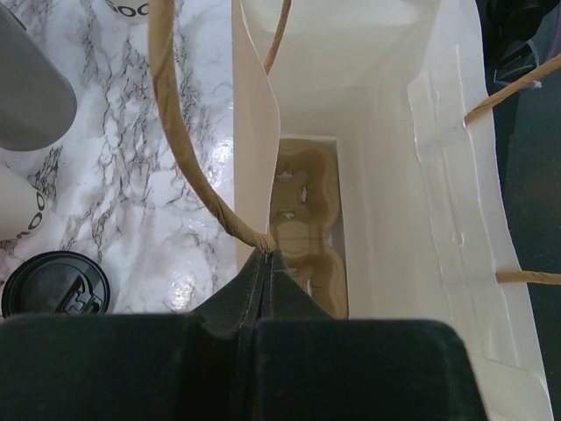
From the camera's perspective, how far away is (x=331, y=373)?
3.1 centimetres

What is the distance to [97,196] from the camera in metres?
0.376

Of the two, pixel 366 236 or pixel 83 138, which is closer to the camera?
pixel 366 236

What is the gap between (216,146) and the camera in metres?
0.406

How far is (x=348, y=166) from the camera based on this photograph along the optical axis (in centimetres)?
37.5

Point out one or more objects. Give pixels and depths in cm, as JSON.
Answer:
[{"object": "black lid", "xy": [57, 285], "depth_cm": 34.3}, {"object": "pulp cup carrier", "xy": [307, 210], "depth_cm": 38.2}]

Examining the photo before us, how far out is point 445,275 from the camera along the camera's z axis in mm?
251

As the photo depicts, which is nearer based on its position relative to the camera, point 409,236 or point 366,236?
point 409,236

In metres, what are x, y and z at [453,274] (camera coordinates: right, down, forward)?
(0.122, 0.043, 0.245)

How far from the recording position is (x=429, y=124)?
269mm

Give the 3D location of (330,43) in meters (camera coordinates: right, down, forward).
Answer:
(0.039, -0.140, 0.279)

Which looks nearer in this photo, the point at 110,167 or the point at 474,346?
the point at 474,346

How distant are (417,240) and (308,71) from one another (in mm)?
176

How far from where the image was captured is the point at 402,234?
29.5cm

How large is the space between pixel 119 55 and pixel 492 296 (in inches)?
17.73

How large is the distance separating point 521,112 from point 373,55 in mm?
320

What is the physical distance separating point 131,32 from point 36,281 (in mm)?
304

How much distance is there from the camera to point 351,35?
272 millimetres
